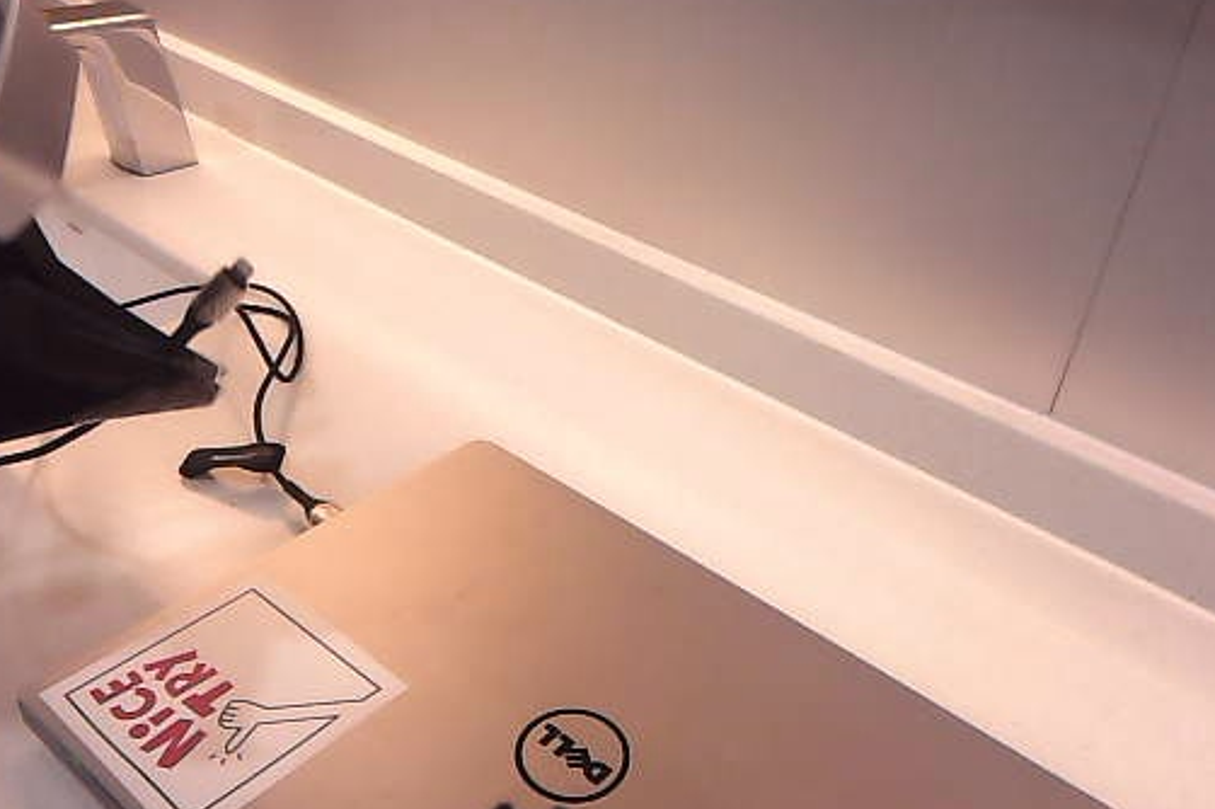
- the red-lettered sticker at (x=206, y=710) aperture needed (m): 0.088
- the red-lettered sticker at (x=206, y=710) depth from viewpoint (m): 0.386
